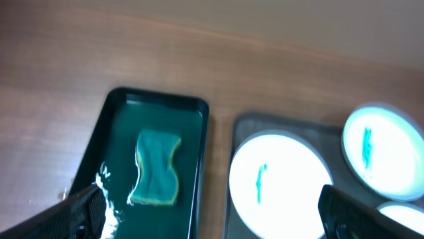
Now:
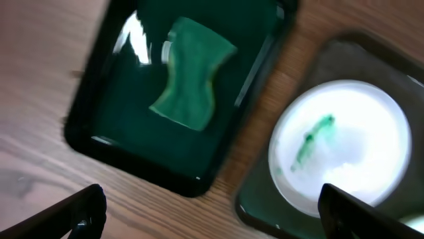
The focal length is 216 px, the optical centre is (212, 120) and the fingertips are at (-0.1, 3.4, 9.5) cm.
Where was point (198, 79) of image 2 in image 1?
[162, 164]
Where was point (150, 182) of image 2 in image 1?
out of view
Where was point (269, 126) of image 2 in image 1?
[225, 185]
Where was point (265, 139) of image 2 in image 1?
[226, 195]
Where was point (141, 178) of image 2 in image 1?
out of view
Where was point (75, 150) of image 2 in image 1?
out of view
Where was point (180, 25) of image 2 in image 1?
[140, 134]
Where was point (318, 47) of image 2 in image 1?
[232, 126]
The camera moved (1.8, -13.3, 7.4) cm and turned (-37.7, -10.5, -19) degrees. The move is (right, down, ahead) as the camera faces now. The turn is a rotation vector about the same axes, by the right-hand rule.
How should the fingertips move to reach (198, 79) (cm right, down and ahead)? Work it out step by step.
Same point in image 1: (162, 164)
Lens distortion: small
With the camera's turn undone = (162, 164) rotated by (37.7, 10.5, 19) degrees = (213, 3)
Shift in y = 3 − 79 = -76 px
Pixels from centre = 3 − 120 = -117 px
Depth = (focal length × move down − pixels from centre × move ahead) / shift = (216 × (-13.3) − (-117) × 7.4) / (-76) = (-2872.8 − (-865.8)) / (-76) = -2007 / (-76) = 26.4 cm
Right of the camera = (x − centre x) × depth / focal length = (198 − 212) × 26.4 / 216 = -1.7 cm
Down from the camera = (y − centre y) × depth / focal length = (79 − 120) × 26.4 / 216 = -5.0 cm
Offset = (right, down, depth) − fingertips = (-1.7, -5.0, 26.4) − (-0.1, 3.4, 9.5) = (-1.6, -8.4, 16.9) cm
Between the fingers? no
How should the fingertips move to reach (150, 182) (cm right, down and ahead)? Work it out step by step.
Same point in image 1: out of view, so can't triangulate
Estimated depth ≈ 30.5 cm
Right of the camera ≈ -8.9 cm
Down from the camera ≈ 8.9 cm
Offset = (right, down, depth) − fingertips = (-8.9, 8.9, 30.5) − (-0.1, 3.4, 9.5) = (-8.8, 5.5, 21.0) cm
Between the fingers? no
